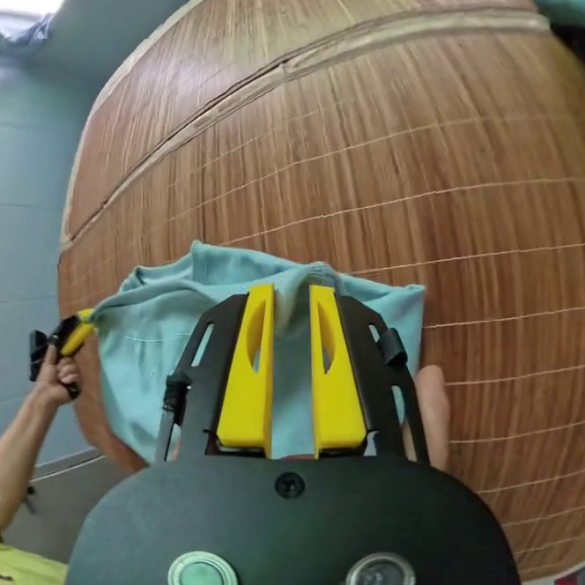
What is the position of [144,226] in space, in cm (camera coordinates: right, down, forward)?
(-27.5, -12.3, 40.1)

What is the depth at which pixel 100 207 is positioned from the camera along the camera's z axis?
53.1 centimetres

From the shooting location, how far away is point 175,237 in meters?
0.352

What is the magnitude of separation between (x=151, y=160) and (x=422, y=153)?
1.535 ft

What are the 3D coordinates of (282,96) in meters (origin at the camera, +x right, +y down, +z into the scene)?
(-0.014, -0.250, 0.257)

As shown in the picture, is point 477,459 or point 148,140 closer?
point 477,459

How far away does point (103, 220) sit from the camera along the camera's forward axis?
51.3 centimetres

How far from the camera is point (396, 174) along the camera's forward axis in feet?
0.667

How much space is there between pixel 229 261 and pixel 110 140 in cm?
69.8

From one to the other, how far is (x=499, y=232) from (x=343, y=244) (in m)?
0.146

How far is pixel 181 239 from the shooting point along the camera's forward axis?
34.4cm

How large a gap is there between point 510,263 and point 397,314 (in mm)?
113

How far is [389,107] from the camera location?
19.8 cm

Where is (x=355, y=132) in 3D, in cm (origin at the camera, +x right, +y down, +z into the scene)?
(6.4, -16.5, 21.8)

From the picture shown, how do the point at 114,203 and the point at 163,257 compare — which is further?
the point at 114,203

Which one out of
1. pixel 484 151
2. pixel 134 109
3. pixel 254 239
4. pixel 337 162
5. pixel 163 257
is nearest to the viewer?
pixel 484 151

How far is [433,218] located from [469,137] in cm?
9.0

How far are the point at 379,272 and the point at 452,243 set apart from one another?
72 millimetres

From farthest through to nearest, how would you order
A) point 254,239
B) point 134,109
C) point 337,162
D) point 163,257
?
point 134,109, point 163,257, point 254,239, point 337,162

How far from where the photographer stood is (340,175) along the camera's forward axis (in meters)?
0.230

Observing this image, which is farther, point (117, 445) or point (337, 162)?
point (117, 445)

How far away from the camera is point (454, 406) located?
183 mm

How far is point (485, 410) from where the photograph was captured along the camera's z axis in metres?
0.167
